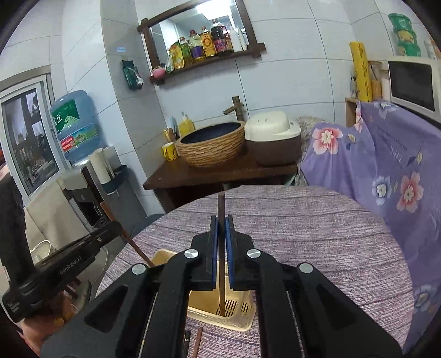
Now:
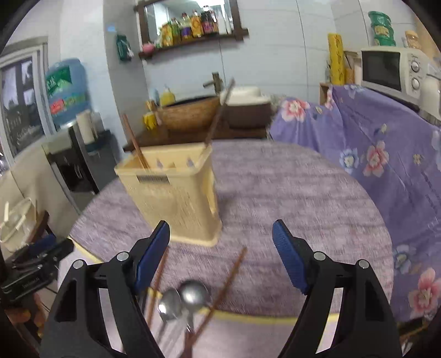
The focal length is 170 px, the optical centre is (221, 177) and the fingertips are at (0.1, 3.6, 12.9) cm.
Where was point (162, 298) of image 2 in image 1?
out of view
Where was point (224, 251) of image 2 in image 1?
[257, 335]
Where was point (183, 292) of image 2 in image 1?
out of view
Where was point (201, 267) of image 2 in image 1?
[234, 351]
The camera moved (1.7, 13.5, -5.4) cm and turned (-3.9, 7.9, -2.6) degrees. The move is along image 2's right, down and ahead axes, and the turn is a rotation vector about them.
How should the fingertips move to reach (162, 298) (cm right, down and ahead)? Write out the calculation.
In image 1: out of view, so can't triangulate
Depth by eye: about 18.3 cm
Right of the camera: about -8.2 cm
Down from the camera: about 16.9 cm
From the fingertips = (right, down, depth) - fingertips = (-8.2, 16.9, 18.3) - (0.1, 3.6, 12.9) = (-8.3, 13.3, 5.4) cm
Between the fingers? no
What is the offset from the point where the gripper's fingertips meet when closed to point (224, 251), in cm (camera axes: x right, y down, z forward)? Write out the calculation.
In image 1: (257, 335)
Lens distortion: too large to triangulate
Depth by eye: about 26.4 cm
Right of the camera: about 0.6 cm
Down from the camera: about 12.3 cm
From the fingertips = (right, down, depth) - fingertips = (0.6, 12.3, 26.4) - (0.1, 3.6, 12.9) = (0.5, 8.7, 13.5) cm
Between the fingers? no
